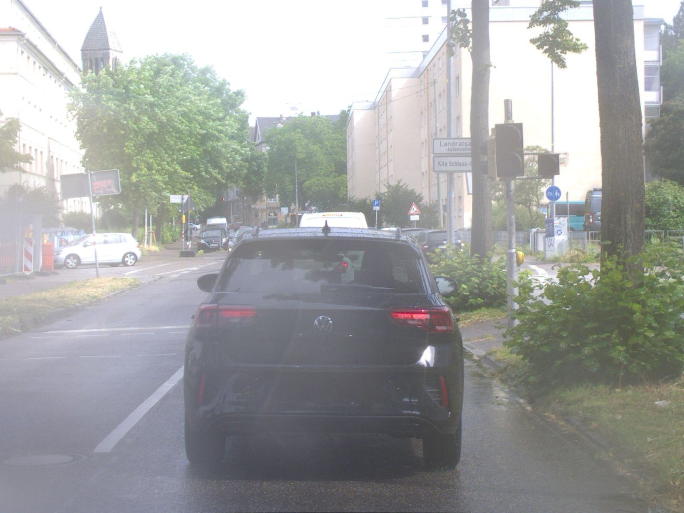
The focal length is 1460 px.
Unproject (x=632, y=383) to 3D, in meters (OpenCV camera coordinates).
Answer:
(2.53, 1.10, 12.78)

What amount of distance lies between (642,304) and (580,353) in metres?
0.69

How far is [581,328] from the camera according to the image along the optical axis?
13.0 m

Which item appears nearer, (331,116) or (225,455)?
(225,455)

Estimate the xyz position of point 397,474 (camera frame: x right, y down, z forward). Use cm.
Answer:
(33, 127, 863)

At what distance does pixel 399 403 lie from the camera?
859 centimetres

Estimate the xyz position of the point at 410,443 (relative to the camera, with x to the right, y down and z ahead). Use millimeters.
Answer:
(399, 1089, 8573)

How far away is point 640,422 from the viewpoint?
1099 cm

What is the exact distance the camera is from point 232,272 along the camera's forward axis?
340 inches

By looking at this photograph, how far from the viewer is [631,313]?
12.9m

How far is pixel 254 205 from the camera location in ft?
28.9

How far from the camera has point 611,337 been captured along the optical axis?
13.0 metres

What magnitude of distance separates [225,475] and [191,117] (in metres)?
70.5

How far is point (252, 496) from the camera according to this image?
8.68 meters

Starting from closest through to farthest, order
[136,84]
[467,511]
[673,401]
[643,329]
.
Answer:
[467,511], [673,401], [643,329], [136,84]

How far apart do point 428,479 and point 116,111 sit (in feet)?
235

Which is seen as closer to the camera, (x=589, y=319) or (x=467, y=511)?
(x=467, y=511)

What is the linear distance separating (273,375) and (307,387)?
260 millimetres

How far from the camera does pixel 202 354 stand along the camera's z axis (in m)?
8.66

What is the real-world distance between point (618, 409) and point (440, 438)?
356 centimetres

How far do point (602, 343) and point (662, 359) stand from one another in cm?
53

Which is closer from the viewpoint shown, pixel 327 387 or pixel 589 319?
pixel 327 387

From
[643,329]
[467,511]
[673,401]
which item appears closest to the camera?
[467,511]
